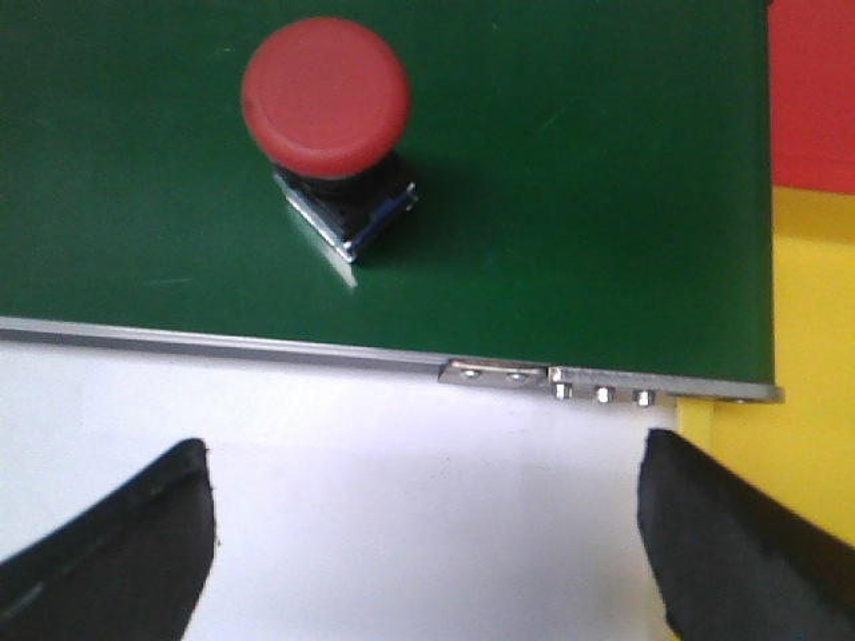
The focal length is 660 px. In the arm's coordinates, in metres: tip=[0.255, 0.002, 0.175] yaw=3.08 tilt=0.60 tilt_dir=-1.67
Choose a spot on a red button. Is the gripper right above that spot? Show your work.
Red button: pixel (325, 83)
Where the gripper would land: (428, 476)
Error right in the picture: about -0.023 m
Error up in the picture: about 0.088 m
Picture right, in the arm's axes = (cos(yaw), sin(yaw)) = (cos(3.08), sin(3.08)) = (-0.998, 0.062)
Picture up, in the arm's axes = (-sin(yaw), cos(yaw)) = (-0.062, -0.998)
Move = error right * picture right + error up * picture up = -0.023 * (-0.998, 0.062) + 0.088 * (-0.062, -0.998) = (0.017, -0.089) m
Goal = tip + move = (0.255, 0.002) + (0.017, -0.089) = (0.272, -0.087) m
Length of the move = sqrt(0.017^2 + (-0.089)^2) = 0.091 m
Lined up (within 0.02 m)? 0.091 >= 0.02, so no
